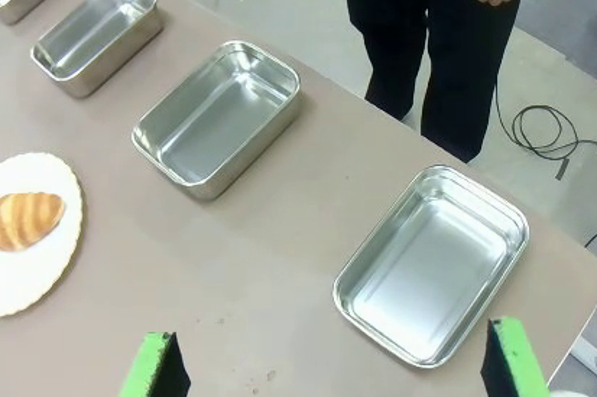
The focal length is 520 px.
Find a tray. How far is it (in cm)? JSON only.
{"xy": [415, 288], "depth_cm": 52.2}
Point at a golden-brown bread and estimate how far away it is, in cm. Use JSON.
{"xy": [20, 220], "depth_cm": 56.4}
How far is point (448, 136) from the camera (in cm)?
132.6
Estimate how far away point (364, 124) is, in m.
0.604
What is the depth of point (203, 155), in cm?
61.1
